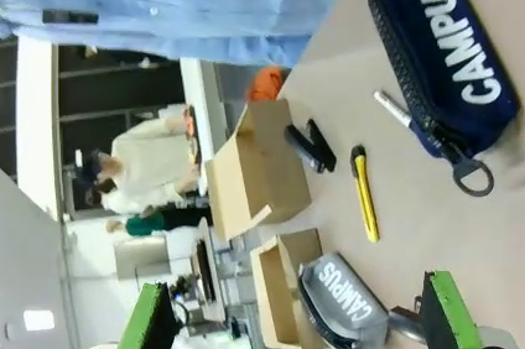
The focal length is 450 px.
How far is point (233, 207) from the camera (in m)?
1.143
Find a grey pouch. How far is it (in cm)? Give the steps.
Position in the image: (349, 318)
Endpoints: (318, 332), (370, 289)
Apparent size = sqrt((370 - 318)^2 + (332 - 289)^2) = 67 px
Actual size ≈ 10.7 cm
Distance from the camera = focal length * actual size / apparent size = 450 * 10.7 / 67 = 71.9 cm
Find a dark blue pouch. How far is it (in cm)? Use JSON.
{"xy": [462, 102], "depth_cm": 36.3}
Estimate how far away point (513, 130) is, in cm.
37.8
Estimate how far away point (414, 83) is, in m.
0.374
